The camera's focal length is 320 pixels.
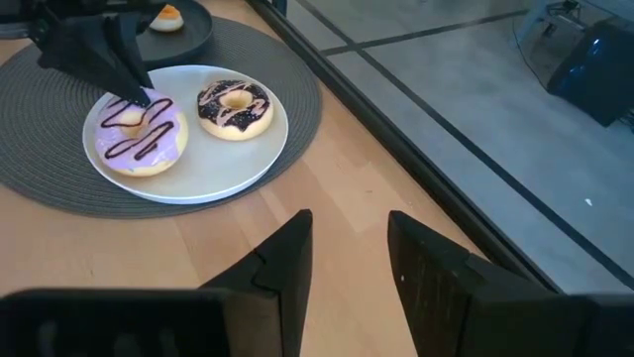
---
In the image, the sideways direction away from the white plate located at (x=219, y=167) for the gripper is right.
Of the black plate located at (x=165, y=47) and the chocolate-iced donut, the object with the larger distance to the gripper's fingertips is the black plate.
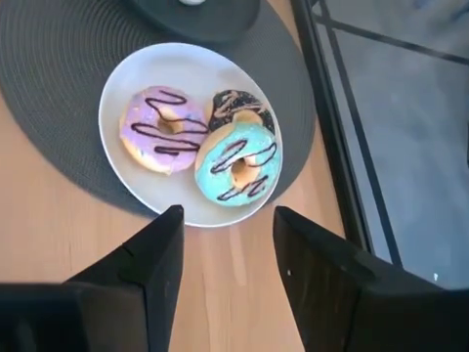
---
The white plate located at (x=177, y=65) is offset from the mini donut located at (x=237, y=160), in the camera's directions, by 2 in left, 4 in up and 2 in forward.
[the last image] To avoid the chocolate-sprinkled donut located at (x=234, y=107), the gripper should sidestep left.
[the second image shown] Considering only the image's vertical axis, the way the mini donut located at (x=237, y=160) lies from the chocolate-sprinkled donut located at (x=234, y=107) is down.
